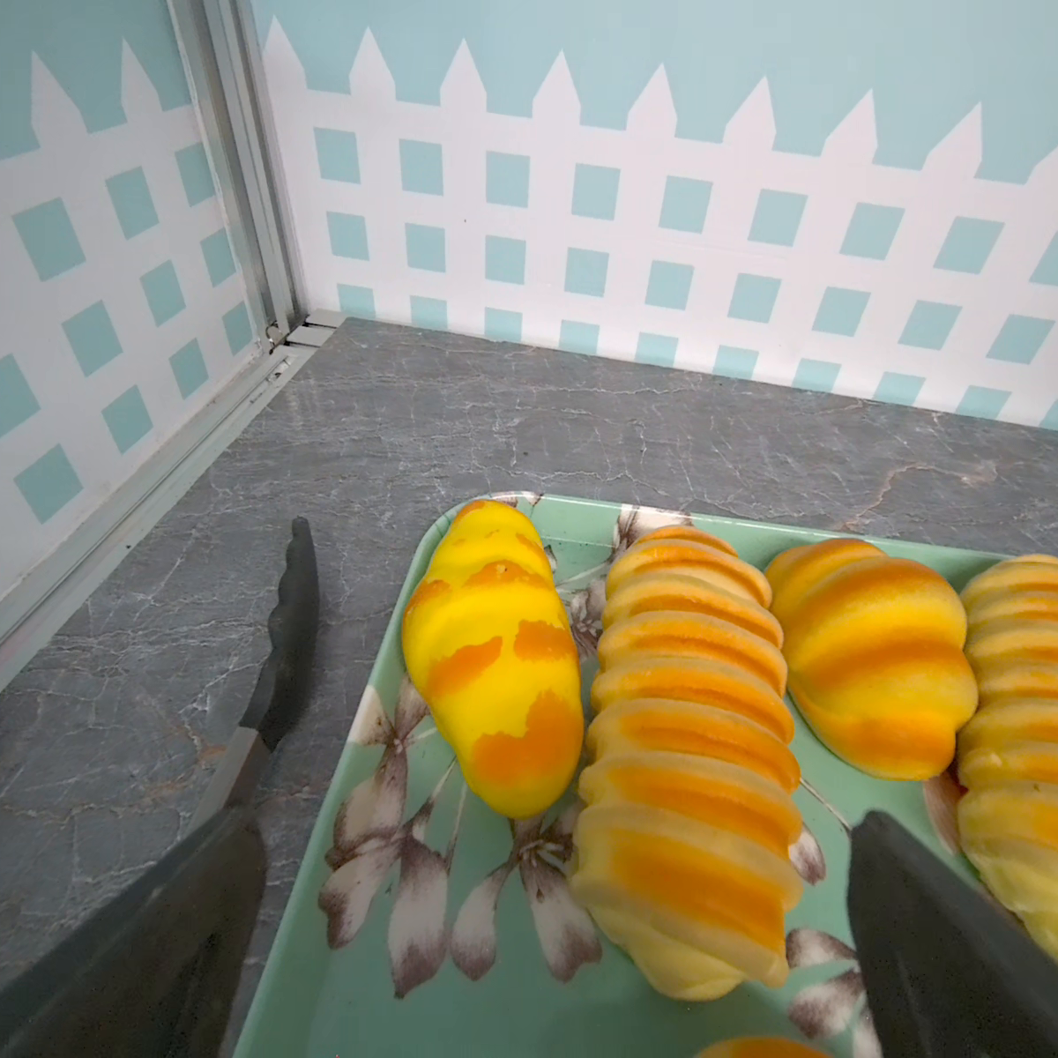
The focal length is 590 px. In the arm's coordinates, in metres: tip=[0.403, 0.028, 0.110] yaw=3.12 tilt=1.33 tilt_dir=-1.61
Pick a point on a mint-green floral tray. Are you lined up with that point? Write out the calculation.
Mint-green floral tray: pixel (440, 949)
Going straight down, the gripper lands at: (514, 1012)
Offset right in the picture ≈ -0.021 m
Offset up in the picture ≈ 0.013 m
Picture right, in the arm's axes = (cos(yaw), sin(yaw)) = (cos(3.12), sin(3.12)) = (-1.000, 0.022)
Picture up, in the arm's axes = (-sin(yaw), cos(yaw)) = (-0.022, -1.000)
Move = offset right × picture right + offset up × picture up = -0.021 × (-1.000, 0.022) + 0.013 × (-0.022, -1.000) = (0.021, -0.013) m
New position = tip + move = (0.403, 0.028) + (0.021, -0.013) = (0.424, 0.015) m
Length of the move = √(0.021² + (-0.013)²) = 0.025 m
Lined up (within 0.02 m)? 0.025 ≥ 0.02, so no
